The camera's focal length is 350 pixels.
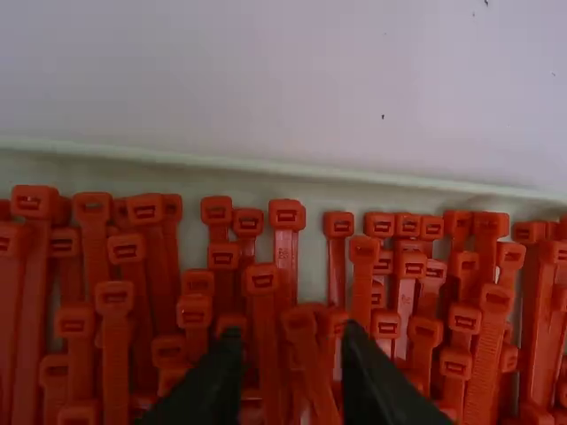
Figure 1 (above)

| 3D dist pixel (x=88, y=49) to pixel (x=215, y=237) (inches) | 2.7 |
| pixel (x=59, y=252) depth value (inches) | 3.7 |
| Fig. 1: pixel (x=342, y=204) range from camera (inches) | 4.5 |
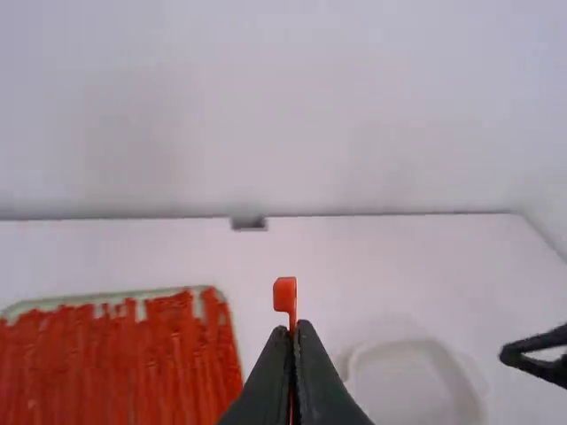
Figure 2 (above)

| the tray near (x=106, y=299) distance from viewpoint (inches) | 17.0 |
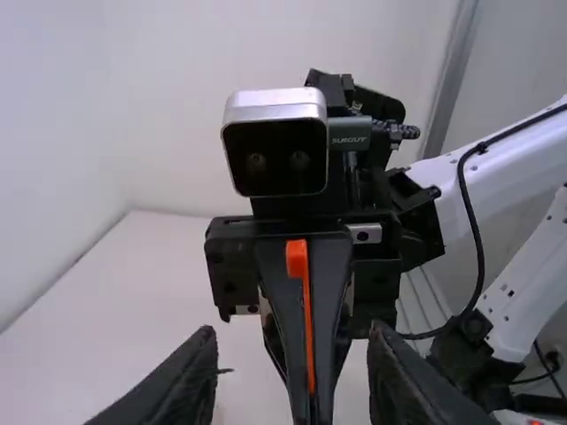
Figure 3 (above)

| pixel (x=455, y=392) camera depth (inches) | 2.3 |
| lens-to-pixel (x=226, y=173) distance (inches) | 36.7 |
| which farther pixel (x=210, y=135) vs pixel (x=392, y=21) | pixel (x=210, y=135) |
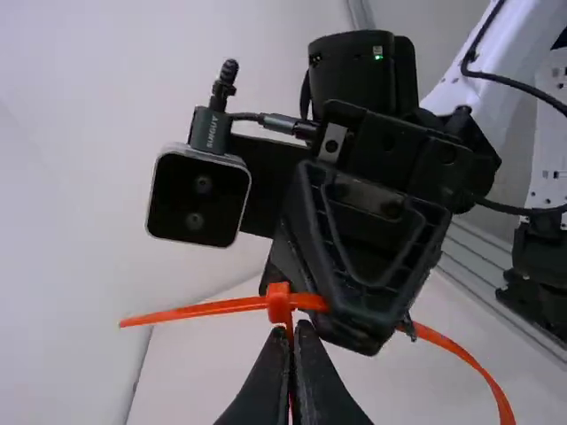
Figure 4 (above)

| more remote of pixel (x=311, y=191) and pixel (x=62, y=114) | pixel (x=62, y=114) |
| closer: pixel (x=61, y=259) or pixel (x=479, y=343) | pixel (x=479, y=343) |
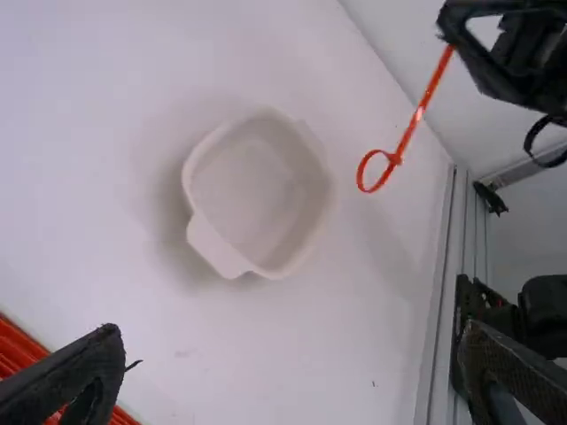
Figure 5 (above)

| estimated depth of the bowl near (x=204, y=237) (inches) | 10.7 |
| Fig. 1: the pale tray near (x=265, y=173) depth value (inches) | 4.1 |
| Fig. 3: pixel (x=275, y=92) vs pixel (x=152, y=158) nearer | pixel (x=275, y=92) |
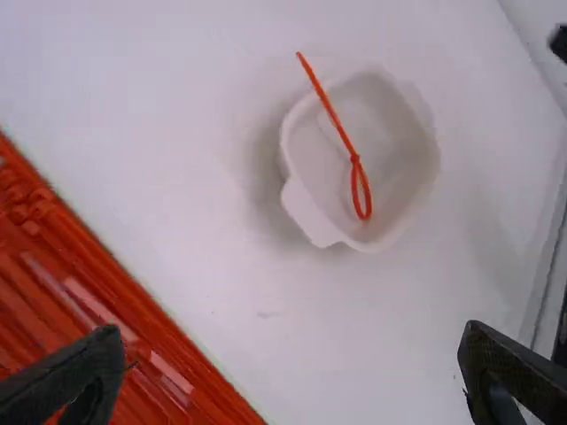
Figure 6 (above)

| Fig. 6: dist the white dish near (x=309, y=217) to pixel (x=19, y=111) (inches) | 7.9 |
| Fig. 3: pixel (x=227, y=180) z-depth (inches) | 37.1 |
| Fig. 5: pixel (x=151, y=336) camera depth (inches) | 10.1 |
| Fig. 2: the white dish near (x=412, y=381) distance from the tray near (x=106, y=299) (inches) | 17.2 |
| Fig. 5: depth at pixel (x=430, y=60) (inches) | 32.0 |
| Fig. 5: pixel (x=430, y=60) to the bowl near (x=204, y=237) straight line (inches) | 30.5 |
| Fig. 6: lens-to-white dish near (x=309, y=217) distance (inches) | 10.2 |
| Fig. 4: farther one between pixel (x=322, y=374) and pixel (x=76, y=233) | pixel (x=76, y=233) |
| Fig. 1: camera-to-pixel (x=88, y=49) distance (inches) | 4.1 |
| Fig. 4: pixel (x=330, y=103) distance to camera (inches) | 6.5 |
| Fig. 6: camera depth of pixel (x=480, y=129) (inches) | 20.9 |
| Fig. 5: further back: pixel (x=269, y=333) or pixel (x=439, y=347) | pixel (x=439, y=347) |
